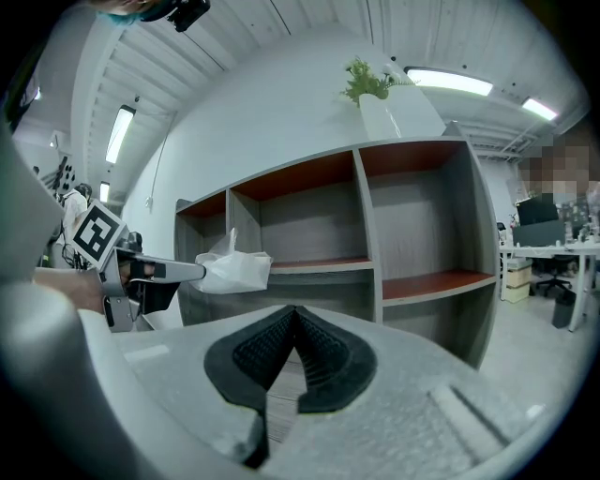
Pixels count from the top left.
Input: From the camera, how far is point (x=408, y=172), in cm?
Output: 29.2 cm
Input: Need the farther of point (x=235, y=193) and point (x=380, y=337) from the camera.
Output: point (x=235, y=193)
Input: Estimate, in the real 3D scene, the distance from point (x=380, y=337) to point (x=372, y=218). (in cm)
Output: 18.9 cm
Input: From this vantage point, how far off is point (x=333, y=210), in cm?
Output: 36.5 cm
